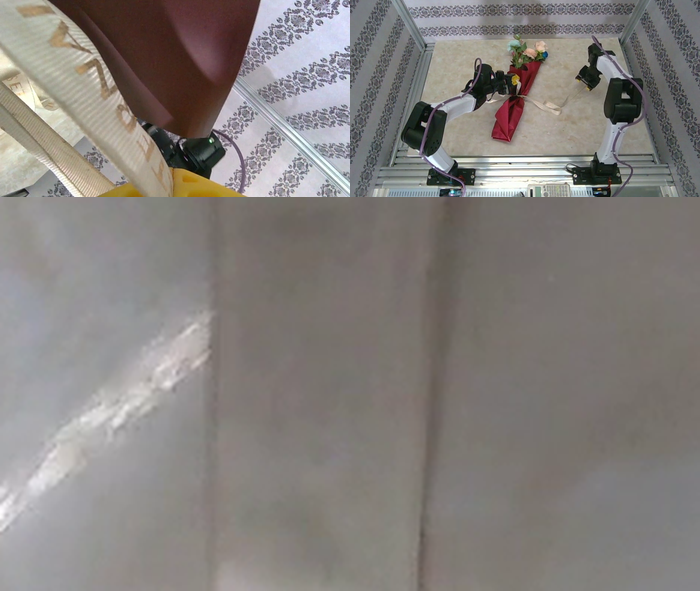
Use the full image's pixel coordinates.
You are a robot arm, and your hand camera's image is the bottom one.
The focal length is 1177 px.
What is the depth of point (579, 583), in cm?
13.6
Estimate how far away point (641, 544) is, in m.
0.133
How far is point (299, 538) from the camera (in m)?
0.140
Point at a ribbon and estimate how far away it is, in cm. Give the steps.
Position in the image: (332, 204)
Edges: (212, 321), (429, 322)
Size in pixels = sqrt((429 - 212)**2 + (322 - 321)**2) = 217 px
Real size ~ 2.4 cm
Distance from the camera = focal length * real size / size in pixels = 1177 * 2.4 / 217 = 13.0 cm
